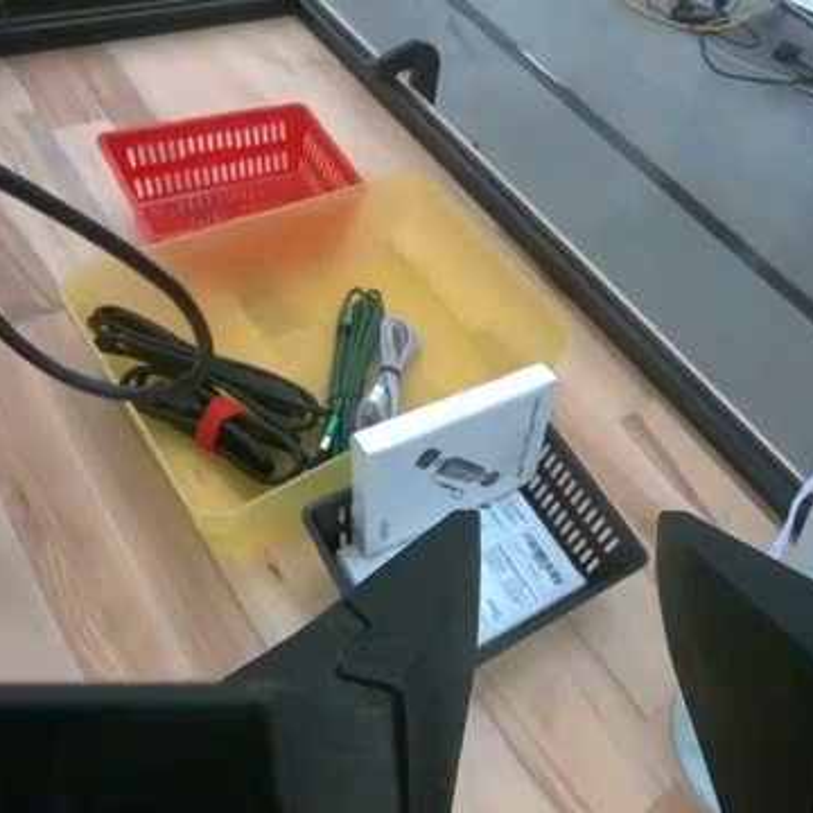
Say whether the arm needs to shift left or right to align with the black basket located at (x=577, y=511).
right

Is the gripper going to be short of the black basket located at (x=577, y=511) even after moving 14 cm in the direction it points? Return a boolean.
true

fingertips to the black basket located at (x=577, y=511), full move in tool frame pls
right by 3.3 cm, then down by 15.3 cm, then forward by 29.1 cm

